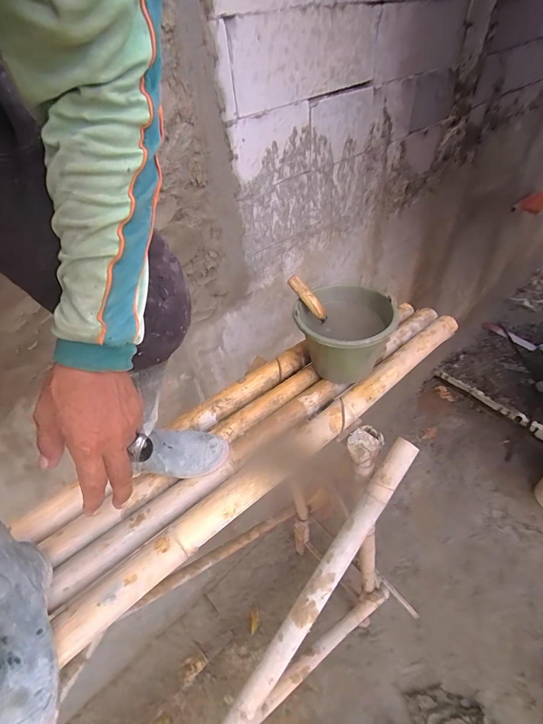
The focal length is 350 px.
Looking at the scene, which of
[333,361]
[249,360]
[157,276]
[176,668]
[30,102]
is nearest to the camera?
[30,102]

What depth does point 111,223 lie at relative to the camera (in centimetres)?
30.4

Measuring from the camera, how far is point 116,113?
0.883ft

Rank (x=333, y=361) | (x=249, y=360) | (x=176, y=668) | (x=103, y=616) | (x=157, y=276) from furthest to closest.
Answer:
(x=176, y=668) → (x=249, y=360) → (x=333, y=361) → (x=103, y=616) → (x=157, y=276)

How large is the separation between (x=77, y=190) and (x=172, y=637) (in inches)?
109.71

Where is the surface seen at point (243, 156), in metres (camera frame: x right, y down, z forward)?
(-0.081, -0.589, 1.013)

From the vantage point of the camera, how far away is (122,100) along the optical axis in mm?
270

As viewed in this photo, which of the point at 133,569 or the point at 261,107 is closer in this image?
the point at 133,569

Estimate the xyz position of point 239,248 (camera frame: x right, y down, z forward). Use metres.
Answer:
(-0.103, -0.368, 1.146)

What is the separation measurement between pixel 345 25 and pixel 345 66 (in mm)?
98

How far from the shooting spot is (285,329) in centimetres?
162.7

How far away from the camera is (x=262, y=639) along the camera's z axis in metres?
2.282

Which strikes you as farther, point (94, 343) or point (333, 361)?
point (333, 361)

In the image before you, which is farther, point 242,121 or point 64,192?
point 242,121

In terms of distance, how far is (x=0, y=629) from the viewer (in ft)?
1.512

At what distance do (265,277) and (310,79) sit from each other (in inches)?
23.39

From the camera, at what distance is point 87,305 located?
1.023 ft

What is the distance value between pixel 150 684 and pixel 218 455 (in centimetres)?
232.1

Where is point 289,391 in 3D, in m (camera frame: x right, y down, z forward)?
(0.045, 0.073, 0.885)

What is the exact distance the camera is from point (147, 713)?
2.018 m

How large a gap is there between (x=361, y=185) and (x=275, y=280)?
53.0 centimetres

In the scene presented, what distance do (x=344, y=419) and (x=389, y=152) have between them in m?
1.233

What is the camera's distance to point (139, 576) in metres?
0.591
